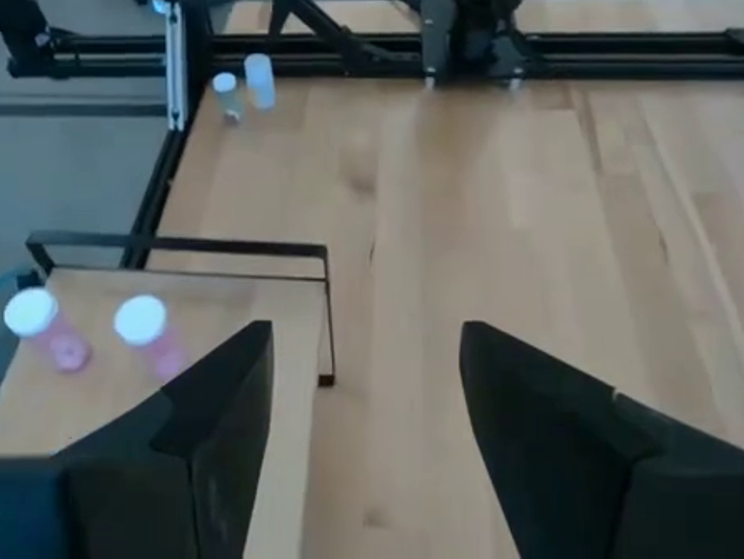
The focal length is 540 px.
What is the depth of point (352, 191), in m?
0.61
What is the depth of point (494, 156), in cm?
62.1
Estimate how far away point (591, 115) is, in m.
0.65
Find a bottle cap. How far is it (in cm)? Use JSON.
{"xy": [142, 311], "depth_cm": 28.8}
